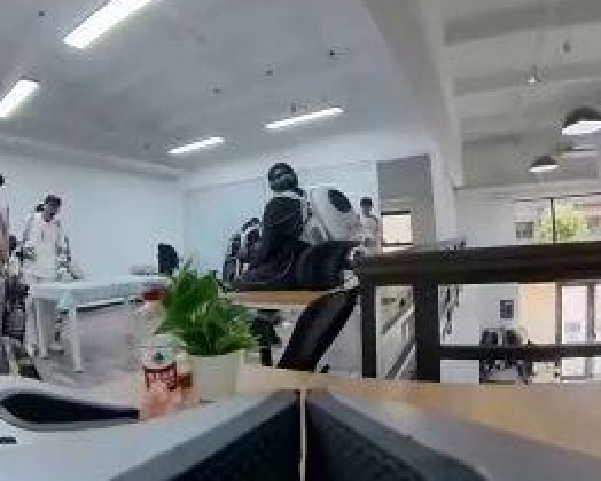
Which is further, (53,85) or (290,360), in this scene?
(53,85)

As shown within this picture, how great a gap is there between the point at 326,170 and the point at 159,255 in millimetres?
3523

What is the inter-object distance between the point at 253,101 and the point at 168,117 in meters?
1.814

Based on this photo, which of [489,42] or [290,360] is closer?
[290,360]

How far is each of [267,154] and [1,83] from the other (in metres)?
4.800

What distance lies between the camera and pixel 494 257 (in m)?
0.747

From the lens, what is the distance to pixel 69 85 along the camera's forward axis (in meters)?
4.605

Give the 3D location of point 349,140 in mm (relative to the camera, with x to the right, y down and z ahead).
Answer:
(903, -1818, 6116)

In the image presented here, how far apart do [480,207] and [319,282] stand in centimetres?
730.0

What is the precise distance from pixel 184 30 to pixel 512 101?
575.2cm

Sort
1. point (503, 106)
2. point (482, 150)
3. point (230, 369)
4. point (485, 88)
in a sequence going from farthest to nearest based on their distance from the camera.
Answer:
point (482, 150)
point (503, 106)
point (485, 88)
point (230, 369)

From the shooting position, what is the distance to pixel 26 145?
4682 millimetres

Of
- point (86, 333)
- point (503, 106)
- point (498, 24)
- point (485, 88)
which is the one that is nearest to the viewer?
point (498, 24)

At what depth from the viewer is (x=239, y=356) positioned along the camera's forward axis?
66.9 cm

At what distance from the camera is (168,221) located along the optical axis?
6959 mm

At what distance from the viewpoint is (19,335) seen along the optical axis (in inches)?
77.04

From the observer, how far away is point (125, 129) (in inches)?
233.94

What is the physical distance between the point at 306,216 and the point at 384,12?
1.220 metres

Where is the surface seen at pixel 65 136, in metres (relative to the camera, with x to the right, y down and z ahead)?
(-4.057, -1.764, 5.137)

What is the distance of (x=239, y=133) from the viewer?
676.2 centimetres

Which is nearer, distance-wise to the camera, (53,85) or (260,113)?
(53,85)

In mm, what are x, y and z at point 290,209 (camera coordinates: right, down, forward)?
(-63, -189, 2105)

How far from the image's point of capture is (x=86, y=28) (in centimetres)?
221.5
